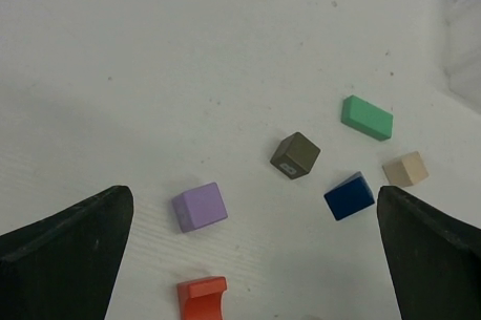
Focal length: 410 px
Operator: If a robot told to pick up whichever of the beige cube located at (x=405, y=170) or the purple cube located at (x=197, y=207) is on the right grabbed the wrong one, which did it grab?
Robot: the purple cube
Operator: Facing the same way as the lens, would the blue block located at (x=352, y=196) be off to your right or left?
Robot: right
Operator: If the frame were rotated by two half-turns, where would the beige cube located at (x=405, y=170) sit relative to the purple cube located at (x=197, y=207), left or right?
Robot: right
